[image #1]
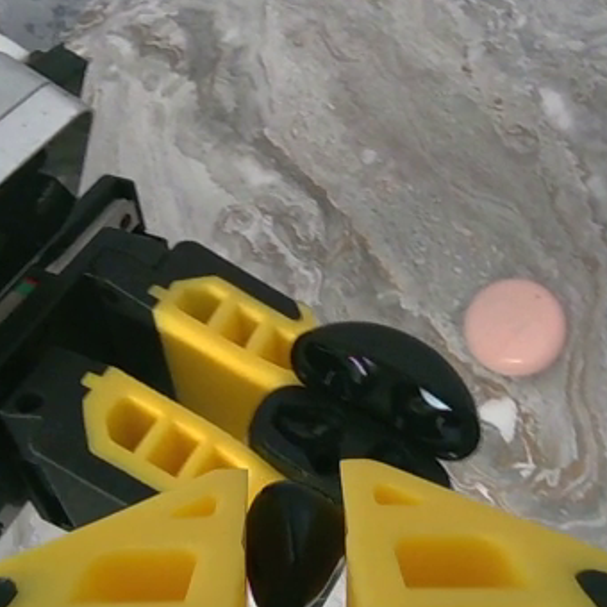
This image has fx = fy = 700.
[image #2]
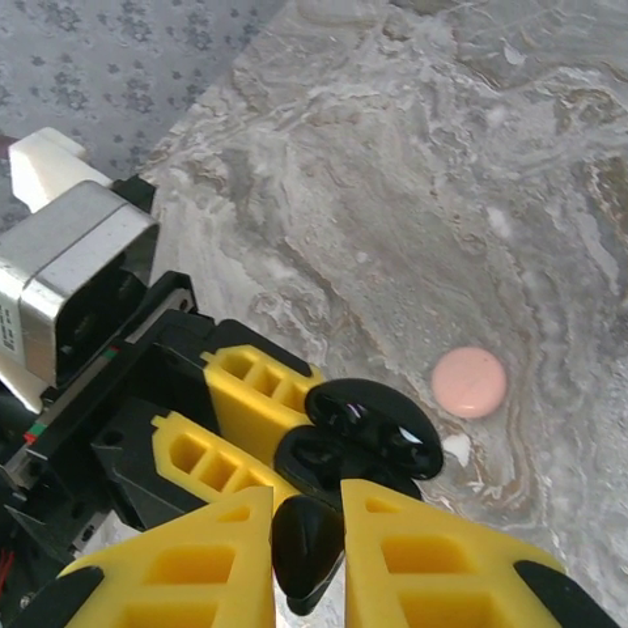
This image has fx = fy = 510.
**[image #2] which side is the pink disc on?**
Right.

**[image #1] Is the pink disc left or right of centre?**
Right.

